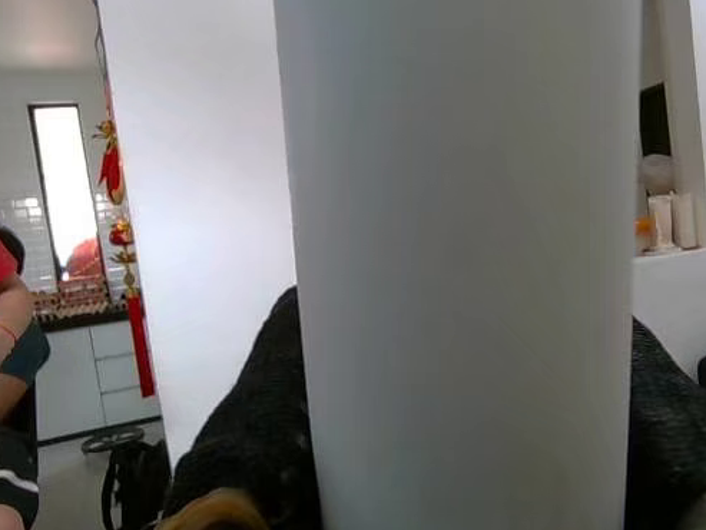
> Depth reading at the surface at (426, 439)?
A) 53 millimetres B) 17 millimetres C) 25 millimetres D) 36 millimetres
A)
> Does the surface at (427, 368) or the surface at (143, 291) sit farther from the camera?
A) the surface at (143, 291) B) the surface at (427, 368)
A)
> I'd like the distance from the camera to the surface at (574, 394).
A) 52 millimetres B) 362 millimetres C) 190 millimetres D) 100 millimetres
A)
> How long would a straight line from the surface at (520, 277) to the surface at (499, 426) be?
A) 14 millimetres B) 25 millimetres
A)
